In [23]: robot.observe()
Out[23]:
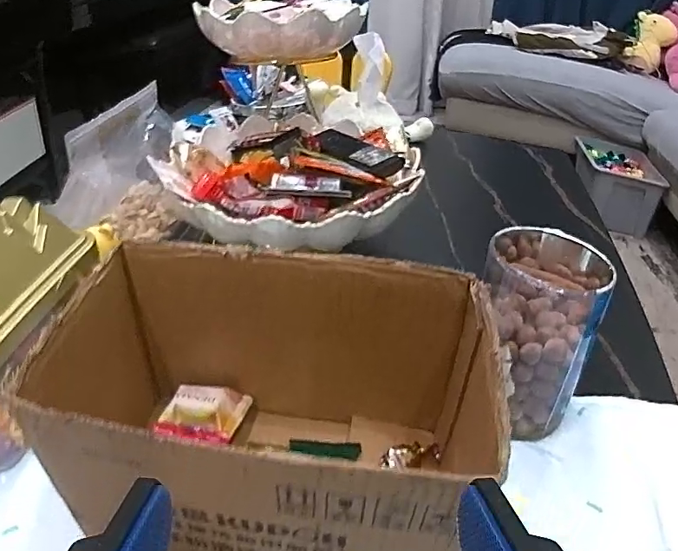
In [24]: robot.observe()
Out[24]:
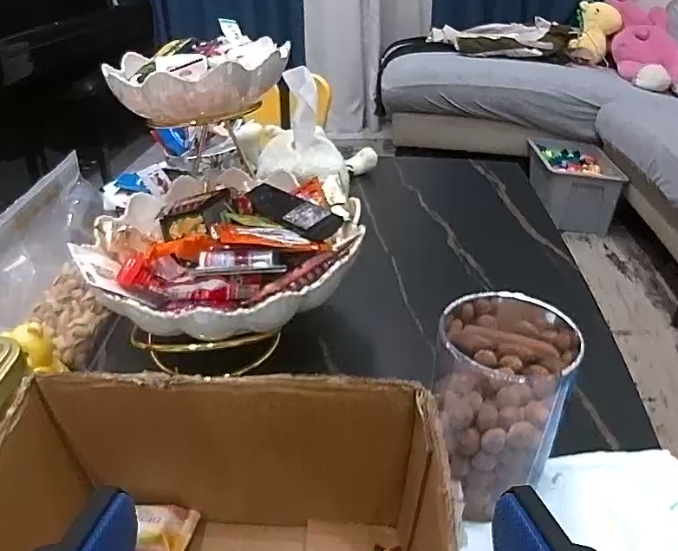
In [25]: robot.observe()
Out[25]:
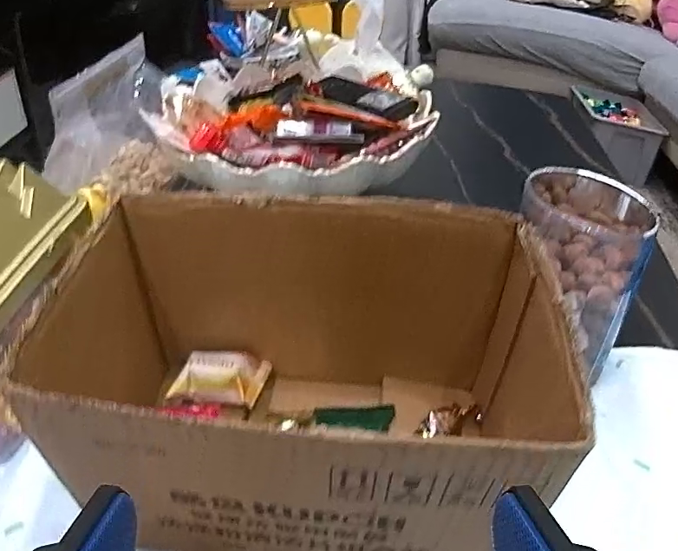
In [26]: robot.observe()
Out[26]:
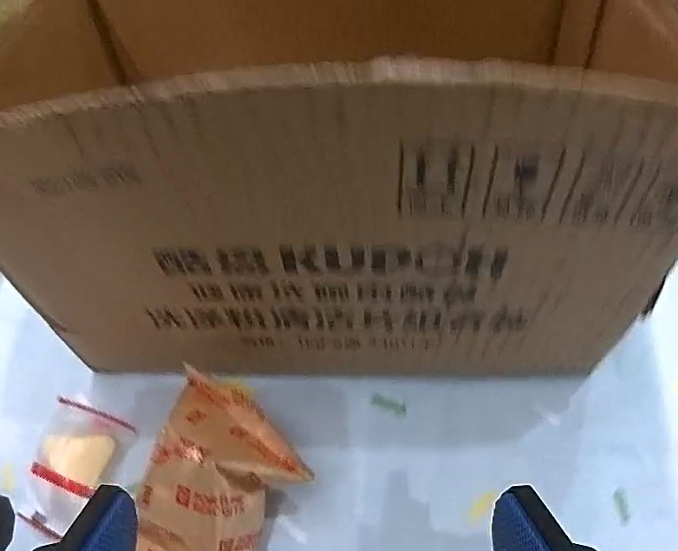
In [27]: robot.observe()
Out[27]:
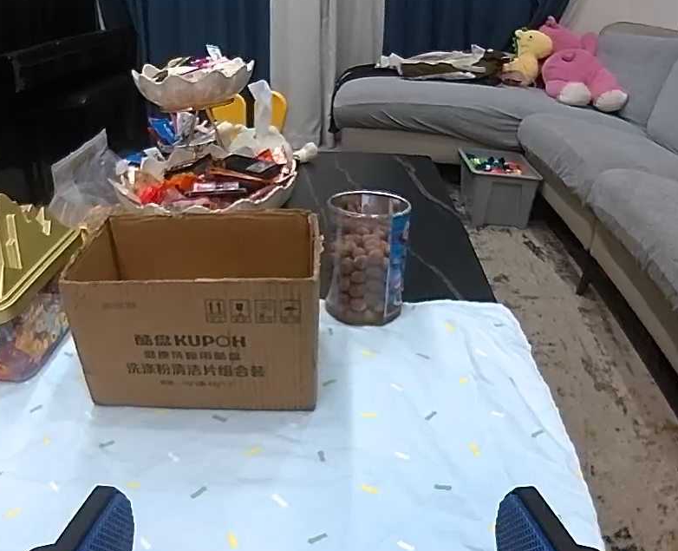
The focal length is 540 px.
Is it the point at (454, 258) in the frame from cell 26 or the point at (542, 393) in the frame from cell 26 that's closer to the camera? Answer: point at (454, 258) in the frame from cell 26
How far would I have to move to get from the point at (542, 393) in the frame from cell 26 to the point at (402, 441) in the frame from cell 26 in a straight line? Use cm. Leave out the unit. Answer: 6.5
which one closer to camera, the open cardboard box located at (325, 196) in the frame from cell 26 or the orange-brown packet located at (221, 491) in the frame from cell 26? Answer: open cardboard box
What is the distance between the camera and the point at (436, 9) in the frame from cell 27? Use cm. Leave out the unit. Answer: 258.9
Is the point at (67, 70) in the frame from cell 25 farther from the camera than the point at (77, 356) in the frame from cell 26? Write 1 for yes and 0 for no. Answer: 1
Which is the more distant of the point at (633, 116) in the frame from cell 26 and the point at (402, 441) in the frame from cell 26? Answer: point at (402, 441) in the frame from cell 26
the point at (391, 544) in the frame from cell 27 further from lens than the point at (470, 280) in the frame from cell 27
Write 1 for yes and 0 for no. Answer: 0
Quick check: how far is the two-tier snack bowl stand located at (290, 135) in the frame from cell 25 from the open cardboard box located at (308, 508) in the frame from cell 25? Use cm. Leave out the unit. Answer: 33.0
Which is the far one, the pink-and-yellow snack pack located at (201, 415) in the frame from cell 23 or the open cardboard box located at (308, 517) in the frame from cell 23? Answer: pink-and-yellow snack pack
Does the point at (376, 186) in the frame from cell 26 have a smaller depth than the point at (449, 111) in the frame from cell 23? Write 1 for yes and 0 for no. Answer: 1
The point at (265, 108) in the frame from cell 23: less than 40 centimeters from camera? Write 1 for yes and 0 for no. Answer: 0
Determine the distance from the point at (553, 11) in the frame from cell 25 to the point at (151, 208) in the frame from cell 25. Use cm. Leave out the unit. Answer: 187.3
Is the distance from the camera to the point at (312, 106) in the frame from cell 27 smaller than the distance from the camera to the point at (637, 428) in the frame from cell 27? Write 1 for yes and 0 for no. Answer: 0
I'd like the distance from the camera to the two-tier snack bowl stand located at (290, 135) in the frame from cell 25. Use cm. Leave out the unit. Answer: 45.2
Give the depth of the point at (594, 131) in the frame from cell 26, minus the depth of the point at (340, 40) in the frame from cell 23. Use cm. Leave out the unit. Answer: -44.1
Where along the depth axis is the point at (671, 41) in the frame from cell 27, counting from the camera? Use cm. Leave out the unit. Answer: 189.3
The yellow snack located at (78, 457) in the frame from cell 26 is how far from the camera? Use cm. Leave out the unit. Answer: 19.9
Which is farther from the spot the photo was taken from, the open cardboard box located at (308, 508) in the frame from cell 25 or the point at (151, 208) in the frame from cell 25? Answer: point at (151, 208) in the frame from cell 25
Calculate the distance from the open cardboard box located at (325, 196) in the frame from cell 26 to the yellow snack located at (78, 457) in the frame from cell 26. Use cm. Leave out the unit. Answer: 15.9
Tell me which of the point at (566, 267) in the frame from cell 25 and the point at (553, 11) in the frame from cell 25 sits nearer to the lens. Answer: point at (566, 267) in the frame from cell 25
